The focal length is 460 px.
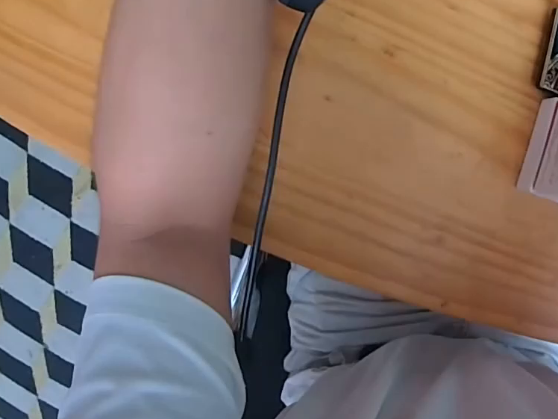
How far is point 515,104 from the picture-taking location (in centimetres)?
28.9

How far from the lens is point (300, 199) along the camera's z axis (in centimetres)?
30.2

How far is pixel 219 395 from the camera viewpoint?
0.20m

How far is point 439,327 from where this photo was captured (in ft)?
1.58

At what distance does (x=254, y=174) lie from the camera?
0.982 ft

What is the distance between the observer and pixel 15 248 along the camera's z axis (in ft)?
3.63

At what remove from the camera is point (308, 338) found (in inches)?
21.21
